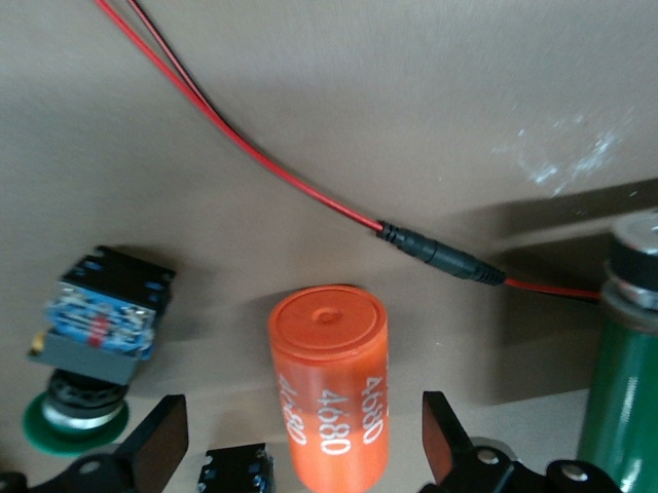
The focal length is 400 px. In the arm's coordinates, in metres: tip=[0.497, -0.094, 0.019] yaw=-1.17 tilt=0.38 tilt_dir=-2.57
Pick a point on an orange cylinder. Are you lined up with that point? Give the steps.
Orange cylinder: pixel (329, 385)
Going straight down, the gripper lands at: (307, 401)
Gap right in the picture ≈ 0.009 m
Gap up in the picture ≈ 0.023 m
Picture right, in the arm's axes = (cos(yaw), sin(yaw)) = (cos(-1.17), sin(-1.17)) = (0.390, -0.921)
Picture up, in the arm's axes = (-sin(yaw), cos(yaw)) = (0.921, 0.390)
Move = gap right × picture right + gap up × picture up = 0.009 × (0.390, -0.921) + 0.023 × (0.921, 0.390) = (0.025, 0.001) m
Goal = tip + move = (0.497, -0.094) + (0.025, 0.001) = (0.522, -0.093) m
Distance to move = √(0.025² + 0.001²) = 0.025 m
Lined up (within 0.02 m)? 0.025 ≥ 0.02, so no
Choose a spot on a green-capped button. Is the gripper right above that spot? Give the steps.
Green-capped button: pixel (90, 354)
Going straight down, the gripper lands at: (307, 401)
Gap right in the picture ≈ -0.078 m
Gap up in the picture ≈ 0.031 m
Picture right, in the arm's axes = (cos(yaw), sin(yaw)) = (cos(-1.17), sin(-1.17)) = (0.390, -0.921)
Picture up, in the arm's axes = (-sin(yaw), cos(yaw)) = (0.921, 0.390)
Move = gap right × picture right + gap up × picture up = -0.078 × (0.390, -0.921) + 0.031 × (0.921, 0.390) = (-0.002, 0.084) m
Goal = tip + move = (0.497, -0.094) + (-0.002, 0.084) = (0.495, -0.010) m
Distance to move = √((-0.002)² + 0.084²) = 0.084 m
Lined up (within 0.02 m)? 0.084 ≥ 0.02, so no
